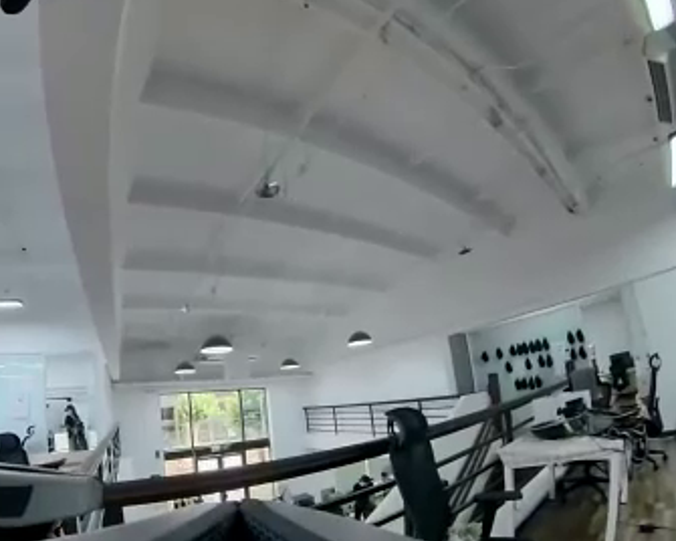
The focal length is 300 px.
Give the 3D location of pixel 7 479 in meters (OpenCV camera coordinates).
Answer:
(-0.177, 0.106, 0.074)

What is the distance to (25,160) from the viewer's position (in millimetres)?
2030

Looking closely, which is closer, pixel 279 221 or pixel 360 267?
pixel 279 221

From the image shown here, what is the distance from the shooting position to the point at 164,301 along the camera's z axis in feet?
16.81

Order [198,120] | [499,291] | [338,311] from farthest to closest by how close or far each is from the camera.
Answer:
[338,311]
[499,291]
[198,120]

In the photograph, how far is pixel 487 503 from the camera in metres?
1.22

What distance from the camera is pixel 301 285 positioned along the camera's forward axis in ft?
20.10

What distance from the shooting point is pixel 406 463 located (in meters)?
1.14

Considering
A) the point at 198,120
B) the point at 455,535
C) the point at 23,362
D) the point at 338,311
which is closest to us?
the point at 455,535

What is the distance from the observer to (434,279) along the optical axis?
6.56m

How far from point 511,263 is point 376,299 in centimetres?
302.3

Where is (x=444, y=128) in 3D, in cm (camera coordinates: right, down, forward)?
(113.8, -148.4, 327.2)

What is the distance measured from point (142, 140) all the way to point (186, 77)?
82.8cm

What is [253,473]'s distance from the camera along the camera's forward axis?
0.91 metres

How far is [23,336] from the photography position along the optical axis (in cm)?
324.8

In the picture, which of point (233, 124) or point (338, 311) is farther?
point (338, 311)

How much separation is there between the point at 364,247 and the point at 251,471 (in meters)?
4.82

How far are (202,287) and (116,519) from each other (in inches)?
194.69

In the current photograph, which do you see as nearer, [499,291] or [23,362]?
[23,362]

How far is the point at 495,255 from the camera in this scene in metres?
5.83

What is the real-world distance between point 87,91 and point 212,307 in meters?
5.53

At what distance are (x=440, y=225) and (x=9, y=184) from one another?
6.04 m

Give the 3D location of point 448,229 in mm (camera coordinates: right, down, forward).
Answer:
(1932, -749, 5591)
